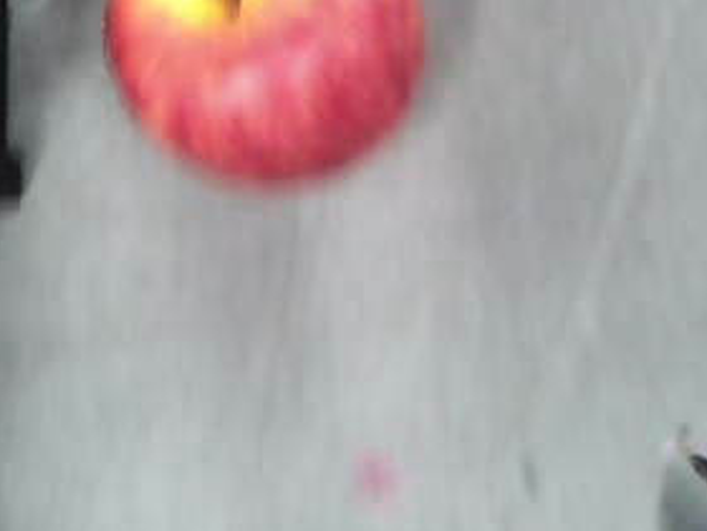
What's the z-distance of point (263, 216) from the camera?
30.7 centimetres
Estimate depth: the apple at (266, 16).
24.9 centimetres
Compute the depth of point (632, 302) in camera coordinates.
28.1 centimetres
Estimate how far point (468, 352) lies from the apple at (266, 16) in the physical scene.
9.8 centimetres
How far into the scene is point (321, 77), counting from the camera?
25.0 centimetres
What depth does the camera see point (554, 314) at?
28.4 centimetres
